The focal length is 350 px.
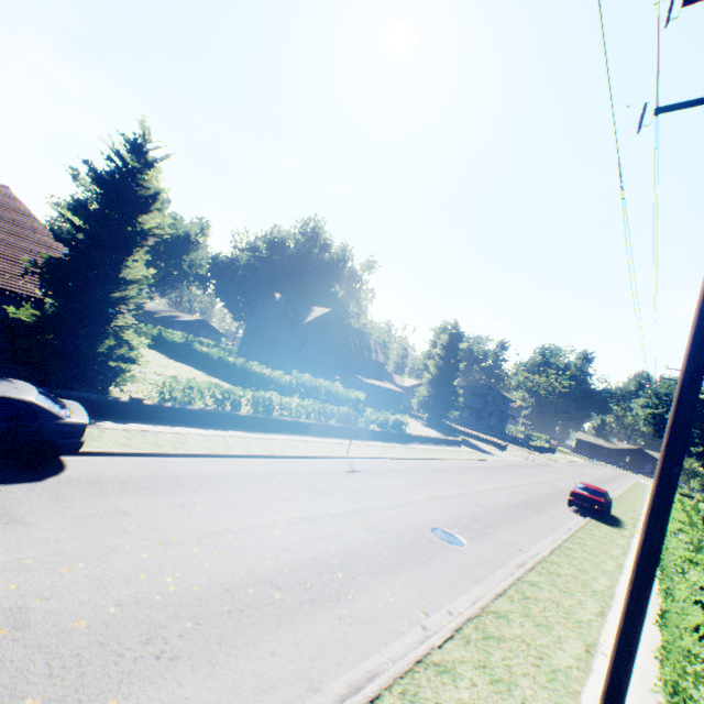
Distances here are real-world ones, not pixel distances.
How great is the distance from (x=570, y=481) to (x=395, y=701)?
37161 millimetres

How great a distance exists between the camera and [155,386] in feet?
69.1

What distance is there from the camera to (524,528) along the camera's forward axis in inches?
576

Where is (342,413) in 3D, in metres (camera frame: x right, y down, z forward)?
(-0.64, 4.20, 24.20)

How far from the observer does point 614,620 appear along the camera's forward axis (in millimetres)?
8812

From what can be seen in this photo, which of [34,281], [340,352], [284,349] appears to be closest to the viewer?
[34,281]

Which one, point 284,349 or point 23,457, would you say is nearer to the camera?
point 23,457

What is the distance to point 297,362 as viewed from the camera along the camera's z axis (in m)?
40.6

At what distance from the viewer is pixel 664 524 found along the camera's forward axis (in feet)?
13.3

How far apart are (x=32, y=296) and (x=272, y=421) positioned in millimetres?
11006

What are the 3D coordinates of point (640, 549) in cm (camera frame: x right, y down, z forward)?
(339, 232, 413)

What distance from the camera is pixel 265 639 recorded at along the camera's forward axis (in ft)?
17.3

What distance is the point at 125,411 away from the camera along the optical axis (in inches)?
519

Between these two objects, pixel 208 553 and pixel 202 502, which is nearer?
pixel 208 553

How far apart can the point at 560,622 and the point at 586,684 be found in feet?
6.26

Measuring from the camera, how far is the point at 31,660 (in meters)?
4.02

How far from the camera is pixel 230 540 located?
7.52 m

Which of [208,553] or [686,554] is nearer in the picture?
[208,553]

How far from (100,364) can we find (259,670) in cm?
1188

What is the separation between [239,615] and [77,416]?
654cm

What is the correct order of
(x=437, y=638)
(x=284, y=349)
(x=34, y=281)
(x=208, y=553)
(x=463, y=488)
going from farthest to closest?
(x=284, y=349) → (x=463, y=488) → (x=34, y=281) → (x=208, y=553) → (x=437, y=638)

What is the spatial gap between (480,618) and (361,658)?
10.2 ft

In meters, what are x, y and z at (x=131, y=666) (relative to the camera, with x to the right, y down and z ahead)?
(-2.69, 3.83, 4.30)
